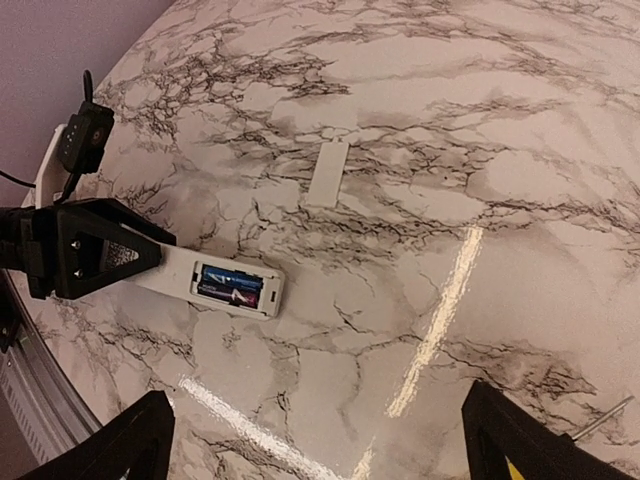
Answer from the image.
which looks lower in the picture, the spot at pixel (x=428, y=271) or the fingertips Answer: the fingertips
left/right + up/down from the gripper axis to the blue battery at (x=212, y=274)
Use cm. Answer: 7.0 cm left / 3.7 cm down
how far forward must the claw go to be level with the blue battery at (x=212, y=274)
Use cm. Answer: 13.2 cm
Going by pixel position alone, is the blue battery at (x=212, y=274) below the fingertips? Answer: no
